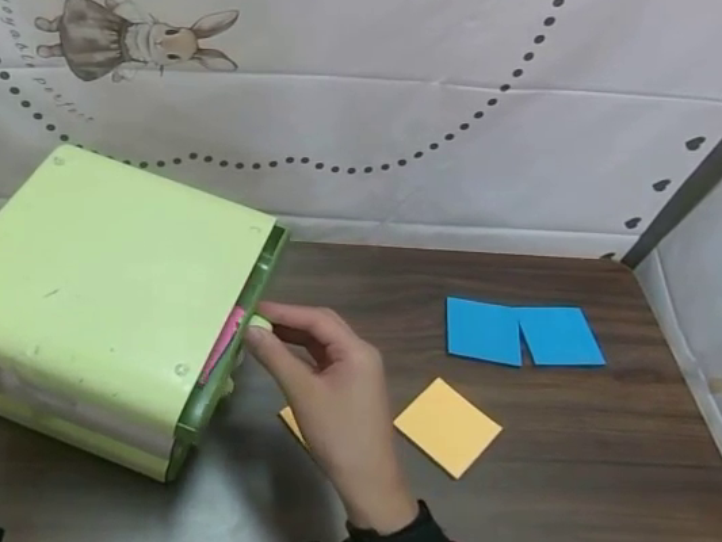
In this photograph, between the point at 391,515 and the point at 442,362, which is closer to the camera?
the point at 391,515

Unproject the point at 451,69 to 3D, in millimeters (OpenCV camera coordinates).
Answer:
(82, -205, 616)

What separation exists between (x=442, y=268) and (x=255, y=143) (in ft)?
0.942

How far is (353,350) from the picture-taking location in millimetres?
456

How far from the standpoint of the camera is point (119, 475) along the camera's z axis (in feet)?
1.903

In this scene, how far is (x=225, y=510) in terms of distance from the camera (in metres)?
0.595

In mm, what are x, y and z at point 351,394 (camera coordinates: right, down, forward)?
(-7, 87, 442)

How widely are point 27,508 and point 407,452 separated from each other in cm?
34.4

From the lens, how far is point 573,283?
0.828 m

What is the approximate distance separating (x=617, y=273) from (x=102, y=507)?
63.4cm

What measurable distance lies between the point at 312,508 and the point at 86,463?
20.5 centimetres

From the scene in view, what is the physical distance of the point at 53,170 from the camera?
476mm

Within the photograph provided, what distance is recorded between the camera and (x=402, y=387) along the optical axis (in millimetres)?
691

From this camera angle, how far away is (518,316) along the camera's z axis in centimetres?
77.2

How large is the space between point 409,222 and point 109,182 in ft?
1.233

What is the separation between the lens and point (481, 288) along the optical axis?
0.794 m

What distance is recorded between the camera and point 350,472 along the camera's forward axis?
1.405ft

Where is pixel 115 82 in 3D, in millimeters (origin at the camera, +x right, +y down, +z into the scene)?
(-221, -190, 559)

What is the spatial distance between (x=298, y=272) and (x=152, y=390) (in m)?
0.375
